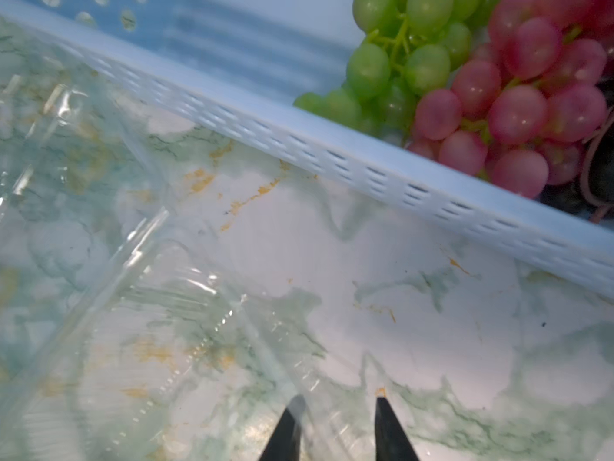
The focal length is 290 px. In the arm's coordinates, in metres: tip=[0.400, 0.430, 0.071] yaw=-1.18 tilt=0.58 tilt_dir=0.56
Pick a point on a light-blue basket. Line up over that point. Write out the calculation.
Light-blue basket: pixel (216, 57)
Spot straight below the gripper: (343, 366)
Offset right in the image ~ -0.075 m
Offset up in the image ~ 0.163 m
Image right, in the arm's axes = (cos(yaw), sin(yaw)) = (cos(-1.18), sin(-1.18)) = (0.381, -0.925)
Image up, in the arm's axes = (-sin(yaw), cos(yaw)) = (0.925, 0.381)
Move = offset right * image right + offset up * image up = -0.075 * (0.381, -0.925) + 0.163 * (0.925, 0.381) = (0.122, 0.131) m
New position = tip + move = (0.400, 0.430) + (0.122, 0.131) = (0.522, 0.561) m
Length of the move = sqrt(0.122**2 + 0.131**2) = 0.179 m
Already lined up (within 0.02 m)? 0.179 >= 0.02, so no
